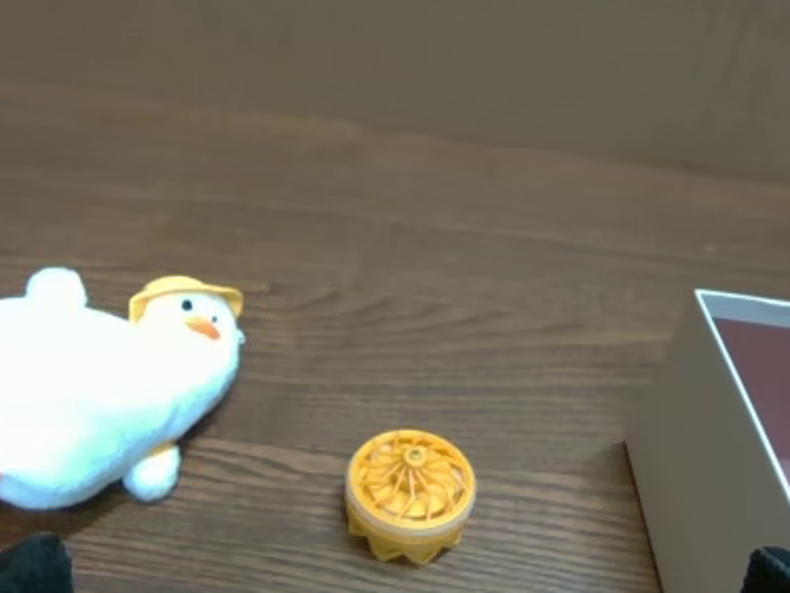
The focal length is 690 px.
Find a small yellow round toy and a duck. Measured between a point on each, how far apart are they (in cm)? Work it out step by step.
Small yellow round toy: pixel (410, 473), depth ≈ 27.5 cm
Duck: pixel (53, 397), depth ≈ 23.5 cm
Offset across the image ≈ 12.8 cm
Depth offset = 27.5 − 23.5 = 4.0 cm
Total distance = √(offset across the image² + depth offset²) = √(12.8² + 4.0²) = 13.4 cm
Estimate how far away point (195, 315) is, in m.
0.305
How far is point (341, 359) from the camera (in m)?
0.357
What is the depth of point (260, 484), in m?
0.291
